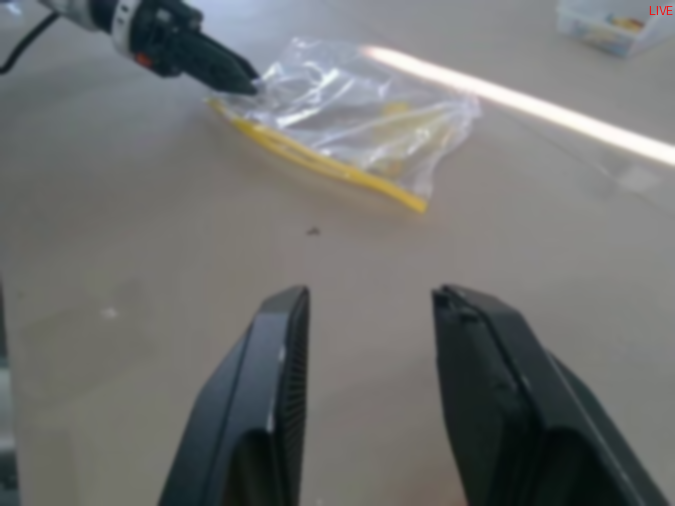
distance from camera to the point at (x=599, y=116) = 36 cm
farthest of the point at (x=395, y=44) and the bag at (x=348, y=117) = The point at (x=395, y=44)
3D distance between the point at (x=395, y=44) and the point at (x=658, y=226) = 31 cm
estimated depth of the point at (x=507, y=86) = 39 cm
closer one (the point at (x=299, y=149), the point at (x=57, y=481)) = The point at (x=57, y=481)
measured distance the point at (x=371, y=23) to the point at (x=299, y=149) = 26 cm
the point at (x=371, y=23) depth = 48 cm
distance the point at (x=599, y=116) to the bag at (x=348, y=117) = 22 cm
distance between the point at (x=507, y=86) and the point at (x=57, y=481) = 44 cm
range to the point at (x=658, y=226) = 27 cm
